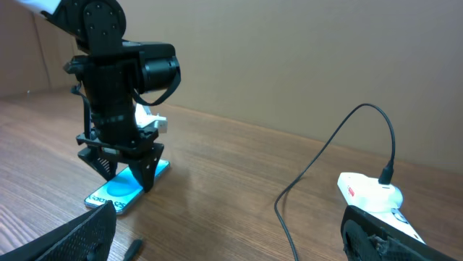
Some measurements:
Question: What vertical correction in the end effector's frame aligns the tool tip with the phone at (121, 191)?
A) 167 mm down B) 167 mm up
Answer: A

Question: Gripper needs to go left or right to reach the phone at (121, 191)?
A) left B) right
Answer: A

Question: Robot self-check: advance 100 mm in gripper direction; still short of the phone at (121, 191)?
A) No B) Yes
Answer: B

